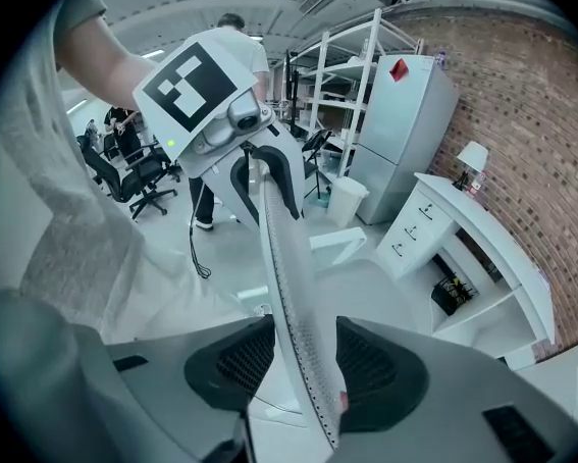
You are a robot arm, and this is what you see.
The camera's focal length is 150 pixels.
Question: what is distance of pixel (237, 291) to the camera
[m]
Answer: 0.928 m.

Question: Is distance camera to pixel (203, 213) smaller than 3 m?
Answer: Yes.

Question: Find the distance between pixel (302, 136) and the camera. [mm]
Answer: 2931 mm.

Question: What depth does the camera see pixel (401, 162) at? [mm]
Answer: 957 mm.

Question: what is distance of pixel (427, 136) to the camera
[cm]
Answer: 82.3 cm.

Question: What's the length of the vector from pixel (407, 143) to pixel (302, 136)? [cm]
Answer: 254.5 cm.

